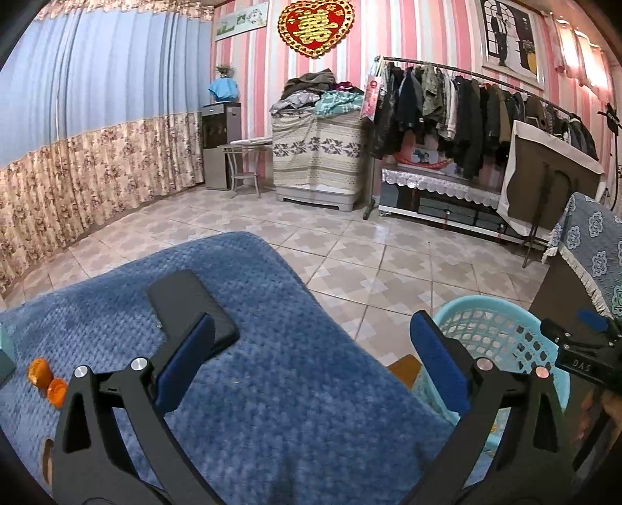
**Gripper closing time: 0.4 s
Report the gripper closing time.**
The gripper closing time is 0.4 s.

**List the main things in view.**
Curtains, clothes rack, hanging clothes, basket, quilted cover, wall decorations, gripper jaws

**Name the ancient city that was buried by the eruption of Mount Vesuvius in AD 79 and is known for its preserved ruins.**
Pompeii was buried by the eruption of Mount Vesuvius in AD 79.

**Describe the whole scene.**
This is a lived-in room with a tiled floor, pink striped walls and long curtains along one side. A blue quilted cover fills the foreground, with black gripper jaws reaching over it and a light blue-green basket beside it. Clothes hang on a long rack by the far wall, near a cloth-covered item with more clothes piled on top.

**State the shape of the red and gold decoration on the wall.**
Heart-shaped

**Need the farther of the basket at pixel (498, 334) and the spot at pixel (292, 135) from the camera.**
the spot at pixel (292, 135)

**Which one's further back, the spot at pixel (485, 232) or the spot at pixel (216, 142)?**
the spot at pixel (216, 142)

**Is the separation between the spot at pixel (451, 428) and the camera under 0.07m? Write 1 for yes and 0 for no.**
0

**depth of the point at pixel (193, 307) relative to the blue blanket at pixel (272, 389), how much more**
about 0.07m

